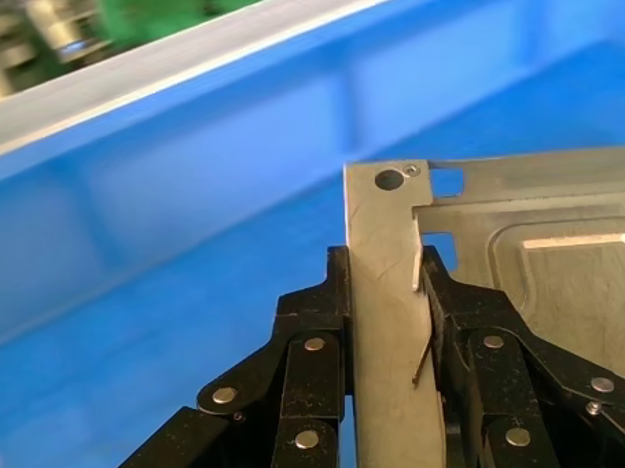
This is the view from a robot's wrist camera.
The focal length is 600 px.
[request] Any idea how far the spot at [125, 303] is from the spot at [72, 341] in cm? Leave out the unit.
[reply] 3.2
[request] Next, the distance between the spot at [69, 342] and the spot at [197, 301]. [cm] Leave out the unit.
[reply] 6.8
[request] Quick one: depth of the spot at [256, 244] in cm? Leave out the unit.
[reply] 33.9
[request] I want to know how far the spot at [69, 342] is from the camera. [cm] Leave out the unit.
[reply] 31.3
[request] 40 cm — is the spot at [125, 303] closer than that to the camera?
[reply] yes
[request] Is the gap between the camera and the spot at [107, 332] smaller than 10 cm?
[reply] no
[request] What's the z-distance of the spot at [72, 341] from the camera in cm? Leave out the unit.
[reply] 31.3
